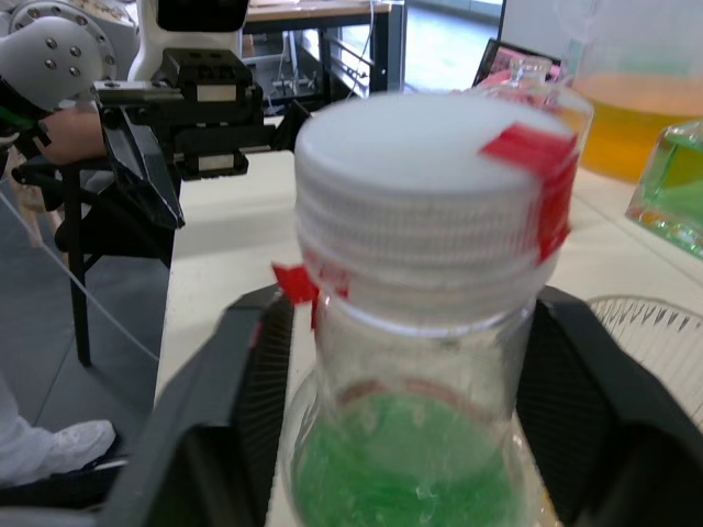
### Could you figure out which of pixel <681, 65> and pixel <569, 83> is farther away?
Pixel <569, 83>

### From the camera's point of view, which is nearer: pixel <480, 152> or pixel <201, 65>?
Pixel <480, 152>

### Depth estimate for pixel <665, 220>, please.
36.2 centimetres

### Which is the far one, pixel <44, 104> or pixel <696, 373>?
Pixel <44, 104>

